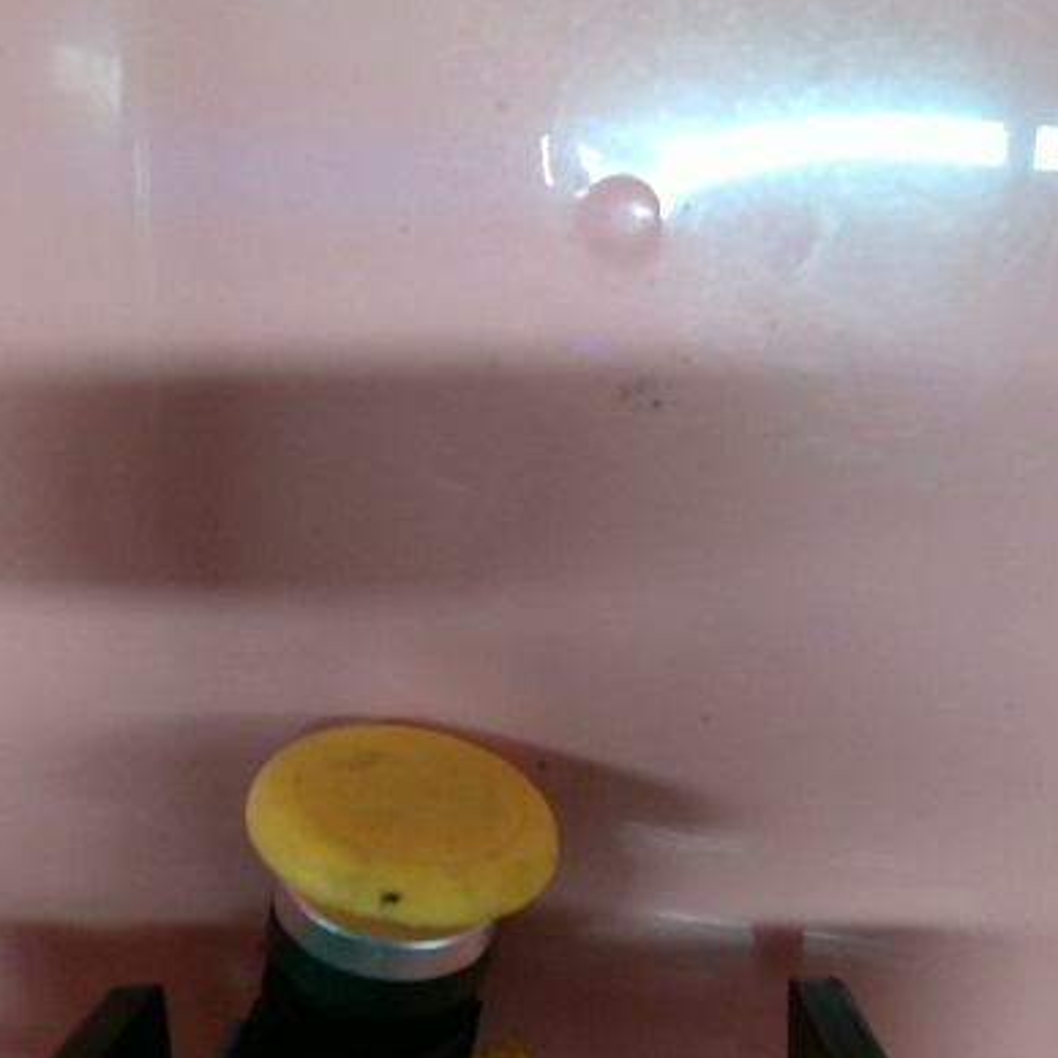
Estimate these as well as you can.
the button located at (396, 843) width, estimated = 3.9cm
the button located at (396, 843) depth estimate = 12.9cm
